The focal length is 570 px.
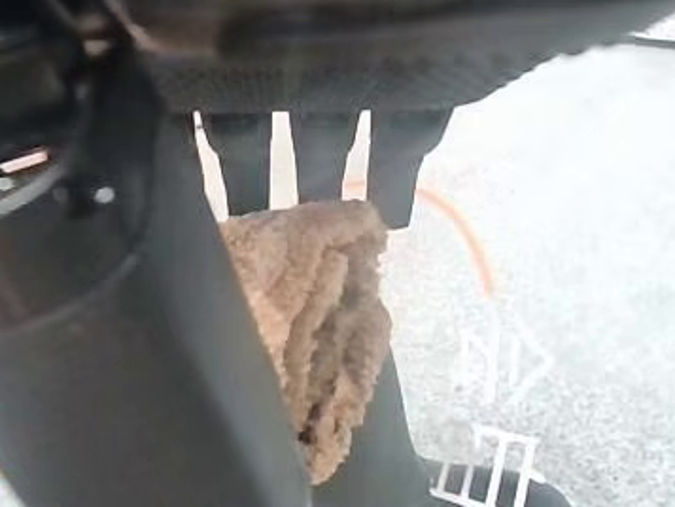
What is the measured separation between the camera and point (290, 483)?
0.261 ft

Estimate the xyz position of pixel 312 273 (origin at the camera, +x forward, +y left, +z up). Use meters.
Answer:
(0.133, 0.006, -0.005)

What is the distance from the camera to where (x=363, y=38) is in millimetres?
59

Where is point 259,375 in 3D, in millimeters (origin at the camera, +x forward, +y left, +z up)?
(74, 10, -16)

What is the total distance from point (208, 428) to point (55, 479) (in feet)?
0.061

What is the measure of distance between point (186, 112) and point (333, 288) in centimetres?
7.1

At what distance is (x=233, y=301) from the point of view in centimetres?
7.0

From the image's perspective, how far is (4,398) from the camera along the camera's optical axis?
0.055 m

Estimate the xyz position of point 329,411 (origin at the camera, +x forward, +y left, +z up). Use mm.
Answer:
(132, 2, -37)

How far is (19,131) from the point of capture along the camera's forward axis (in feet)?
0.167

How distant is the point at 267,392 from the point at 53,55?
48mm

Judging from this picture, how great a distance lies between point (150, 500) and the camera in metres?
0.067

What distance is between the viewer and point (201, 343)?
62mm

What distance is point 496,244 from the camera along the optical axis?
0.589 metres

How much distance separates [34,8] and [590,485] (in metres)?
0.501

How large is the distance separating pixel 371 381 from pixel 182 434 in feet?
0.257

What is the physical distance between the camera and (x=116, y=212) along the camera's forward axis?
2.03 inches
